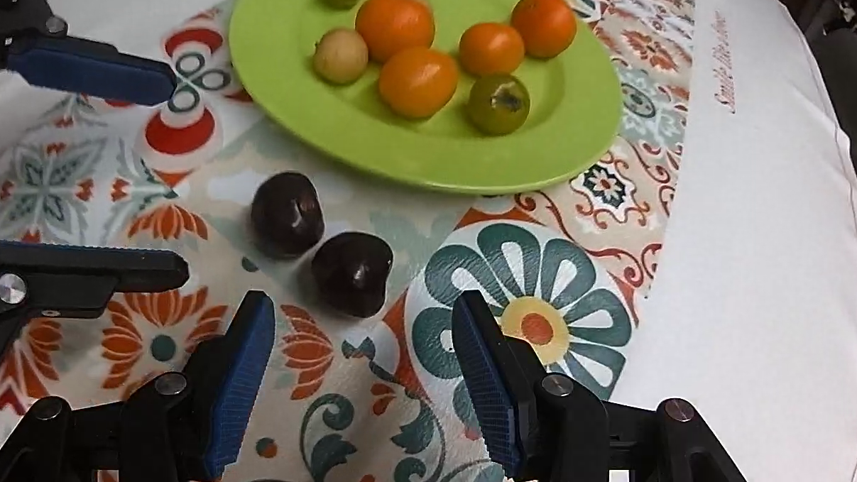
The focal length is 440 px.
[request] From the camera's point of view, does the green plate at (280, 19) need to move closer or farther to get to the dark purple fruit at (351, 265)?
[reply] closer
[request] On the screen, to get to the green plate at (280, 19), which vertical direction does the dark purple fruit at (351, 265) need to take?
[reply] up
[request] From what you can see, is the dark purple fruit at (351, 265) too wide to fit between fingers opened to 0.53 in? (Y/N)
[reply] Y.
